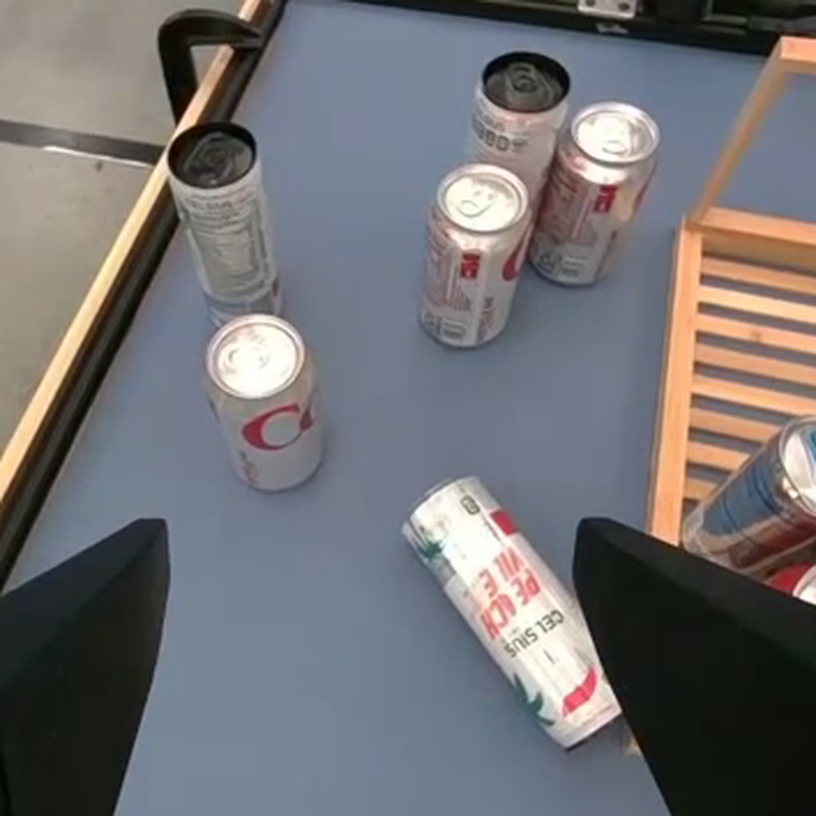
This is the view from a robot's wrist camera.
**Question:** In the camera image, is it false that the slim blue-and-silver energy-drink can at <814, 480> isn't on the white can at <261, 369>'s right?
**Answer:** yes

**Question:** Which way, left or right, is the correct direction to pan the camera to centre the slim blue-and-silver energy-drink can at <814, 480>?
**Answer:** right

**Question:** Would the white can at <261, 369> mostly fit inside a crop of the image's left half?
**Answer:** yes

